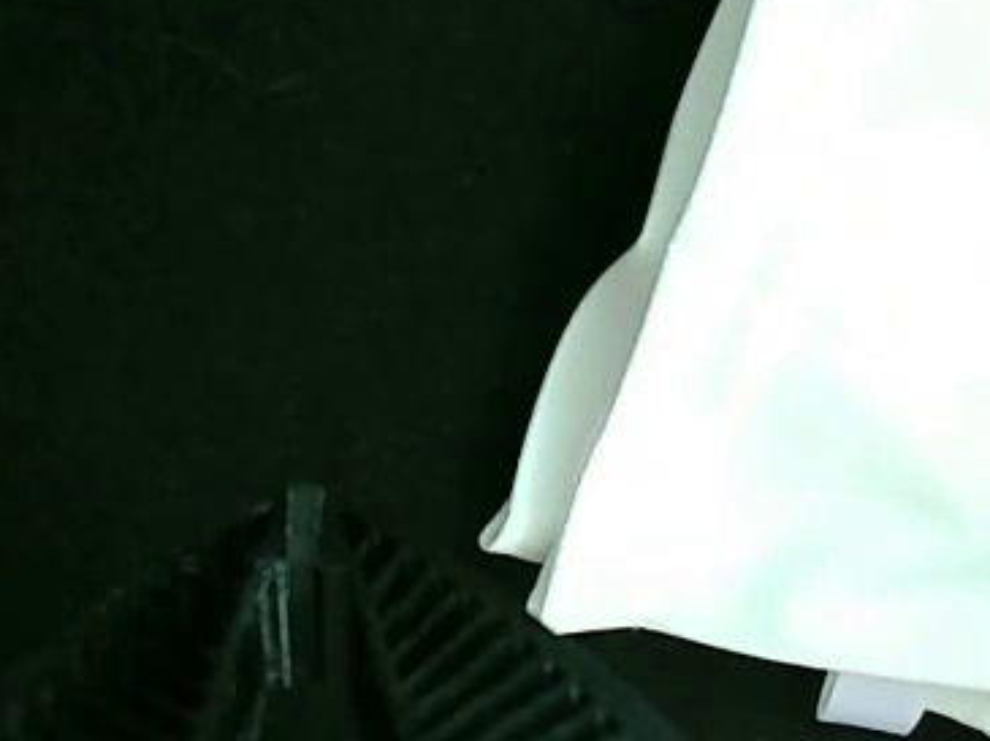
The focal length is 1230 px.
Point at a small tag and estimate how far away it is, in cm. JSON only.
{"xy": [874, 707], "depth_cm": 18.5}
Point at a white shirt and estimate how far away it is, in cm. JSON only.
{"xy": [942, 264], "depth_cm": 16.8}
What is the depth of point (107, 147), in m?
0.166
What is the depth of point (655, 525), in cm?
17.4
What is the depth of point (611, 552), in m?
0.174
